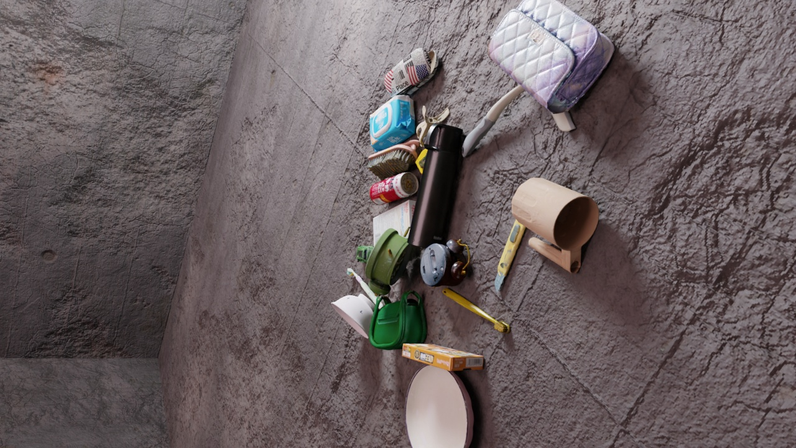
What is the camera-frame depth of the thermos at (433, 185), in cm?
112.6
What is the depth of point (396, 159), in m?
1.259
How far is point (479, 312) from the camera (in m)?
1.024
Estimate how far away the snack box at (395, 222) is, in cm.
128.3
